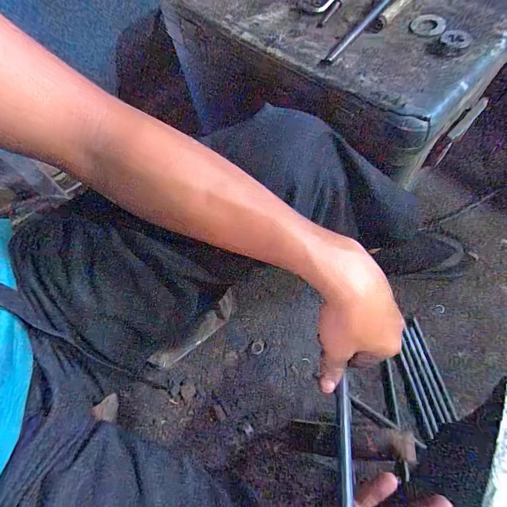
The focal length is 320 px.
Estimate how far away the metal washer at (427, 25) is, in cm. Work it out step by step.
Edges: (409, 25), (446, 25)
Real size ~ 5.0 cm
Size in pixels = 446 - 409 = 37 px
Distance = focal length * real size / size in pixels = 320 * 5.0 / 37 = 43.2 cm
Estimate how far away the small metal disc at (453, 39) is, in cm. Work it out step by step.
Edges: (438, 39), (471, 39)
Real size ~ 4.2 cm
Size in pixels = 471 - 438 = 33 px
Distance = focal length * real size / size in pixels = 320 * 4.2 / 33 = 40.7 cm
